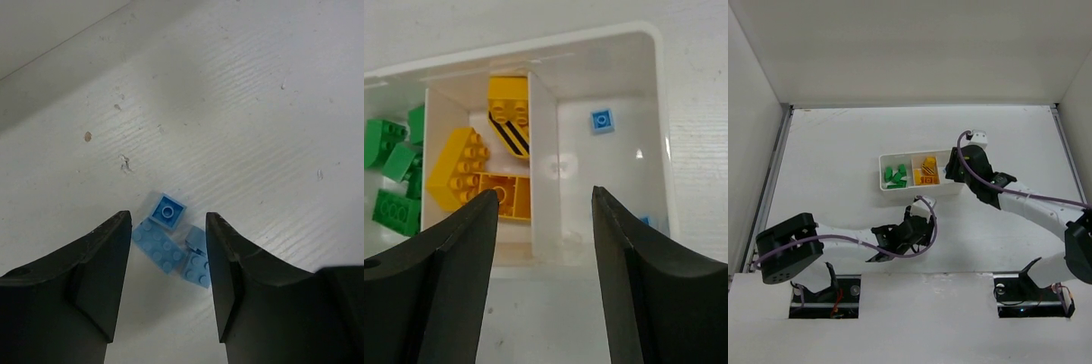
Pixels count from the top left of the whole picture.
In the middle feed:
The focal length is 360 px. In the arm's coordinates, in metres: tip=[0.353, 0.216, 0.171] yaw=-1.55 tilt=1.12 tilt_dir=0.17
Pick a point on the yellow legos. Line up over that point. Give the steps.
Yellow legos: pixel (458, 168)
Where the gripper would land: (607, 212)
Offset right in the picture ≈ -0.101 m
Offset up in the picture ≈ 0.033 m
Picture right, in the arm's axes = (cos(yaw), sin(yaw)) = (cos(-1.55), sin(-1.55)) = (0.021, -1.000)
Picture up, in the arm's axes = (-sin(yaw), cos(yaw)) = (1.000, 0.021)
Move = offset right × picture right + offset up × picture up = -0.101 × (0.021, -1.000) + 0.033 × (1.000, 0.021) = (0.031, 0.102) m
Goal = tip + move = (0.353, 0.216) + (0.031, 0.102) = (0.384, 0.318) m
Distance to move = √(0.031² + 0.102²) = 0.107 m
Lined up before the move (within 0.02 m)? 0.107 ≥ 0.02, so no
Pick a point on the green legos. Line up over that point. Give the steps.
Green legos: pixel (389, 169)
Where the gripper would land: (607, 212)
Offset right in the picture ≈ -0.182 m
Offset up in the picture ≈ 0.040 m
Picture right, in the arm's axes = (cos(yaw), sin(yaw)) = (cos(-1.55), sin(-1.55)) = (0.021, -1.000)
Picture up, in the arm's axes = (-sin(yaw), cos(yaw)) = (1.000, 0.021)
Move = offset right × picture right + offset up × picture up = -0.182 × (0.021, -1.000) + 0.040 × (1.000, 0.021) = (0.036, 0.183) m
Goal = tip + move = (0.353, 0.216) + (0.036, 0.183) = (0.389, 0.399) m
Distance to move = √(0.036² + 0.183²) = 0.187 m
Lined up before the move (within 0.02 m)? 0.187 ≥ 0.02, so no
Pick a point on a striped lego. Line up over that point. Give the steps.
Striped lego: pixel (509, 121)
Where the gripper would land: (607, 212)
Offset right in the picture ≈ -0.066 m
Offset up in the picture ≈ 0.070 m
Picture right, in the arm's axes = (cos(yaw), sin(yaw)) = (cos(-1.55), sin(-1.55)) = (0.021, -1.000)
Picture up, in the arm's axes = (-sin(yaw), cos(yaw)) = (1.000, 0.021)
Move = offset right × picture right + offset up × picture up = -0.066 × (0.021, -1.000) + 0.070 × (1.000, 0.021) = (0.069, 0.067) m
Goal = tip + move = (0.353, 0.216) + (0.069, 0.067) = (0.422, 0.283) m
Distance to move = √(0.069² + 0.067²) = 0.096 m
Lined up before the move (within 0.02 m)? 0.096 ≥ 0.02, so no
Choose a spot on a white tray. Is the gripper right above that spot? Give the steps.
White tray: pixel (572, 54)
Where the gripper would land: (607, 212)
Offset right in the picture ≈ -0.002 m
Offset up in the picture ≈ 0.096 m
Picture right, in the arm's axes = (cos(yaw), sin(yaw)) = (cos(-1.55), sin(-1.55)) = (0.021, -1.000)
Picture up, in the arm's axes = (-sin(yaw), cos(yaw)) = (1.000, 0.021)
Move = offset right × picture right + offset up × picture up = -0.002 × (0.021, -1.000) + 0.096 × (1.000, 0.021) = (0.096, 0.004) m
Goal = tip + move = (0.353, 0.216) + (0.096, 0.004) = (0.449, 0.220) m
Distance to move = √(0.096² + 0.004²) = 0.096 m
Lined up (within 0.02 m)? 0.096 ≥ 0.02, so no
